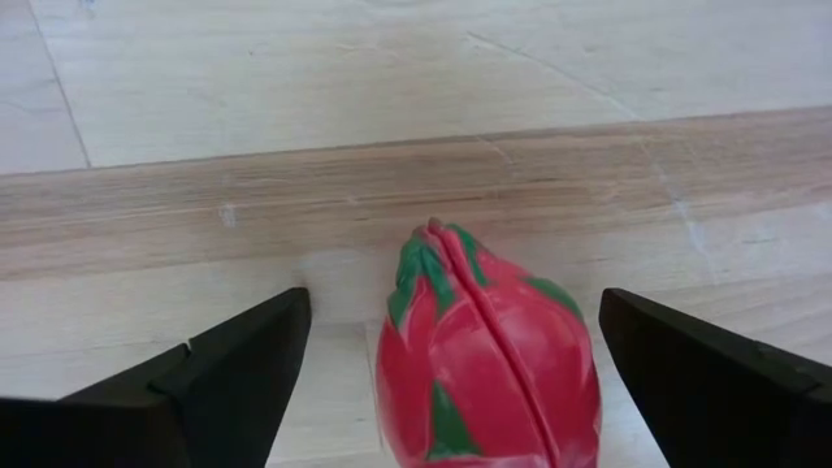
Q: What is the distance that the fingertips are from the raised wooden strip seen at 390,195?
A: 1.4 in
